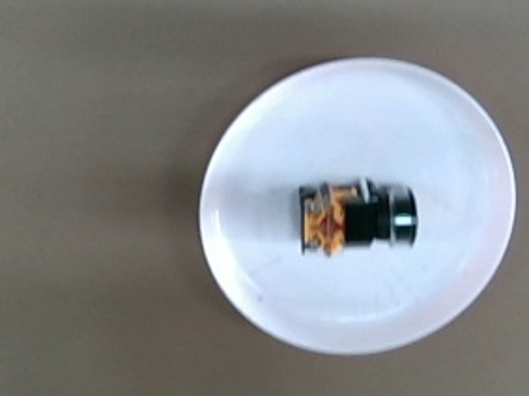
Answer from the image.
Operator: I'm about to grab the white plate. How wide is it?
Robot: about 18.4 cm
